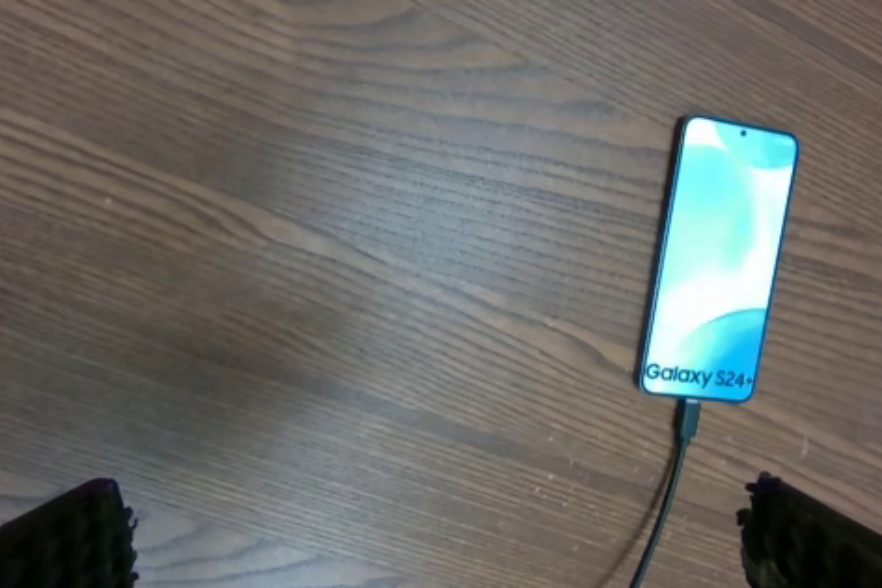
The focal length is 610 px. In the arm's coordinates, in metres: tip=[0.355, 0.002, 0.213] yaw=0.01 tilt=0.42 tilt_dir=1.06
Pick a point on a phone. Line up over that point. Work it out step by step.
Phone: pixel (737, 157)
Where the gripper would land: (325, 326)
Gap right in the picture ≈ 0.227 m
Gap up in the picture ≈ 0.092 m
Picture right, in the arm's axes = (cos(yaw), sin(yaw)) = (cos(0.01), sin(0.01)) = (1.000, 0.010)
Picture up, in the arm's axes = (-sin(yaw), cos(yaw)) = (-0.010, 1.000)
Move = gap right × picture right + gap up × picture up = 0.227 × (1.000, 0.010) + 0.092 × (-0.010, 1.000) = (0.226, 0.094) m
Goal = tip + move = (0.355, 0.002) + (0.226, 0.094) = (0.581, 0.096) m
Distance to move = √(0.226² + 0.094²) = 0.245 m
Lined up before the move (within 0.02 m)? 0.245 ≥ 0.02, so no
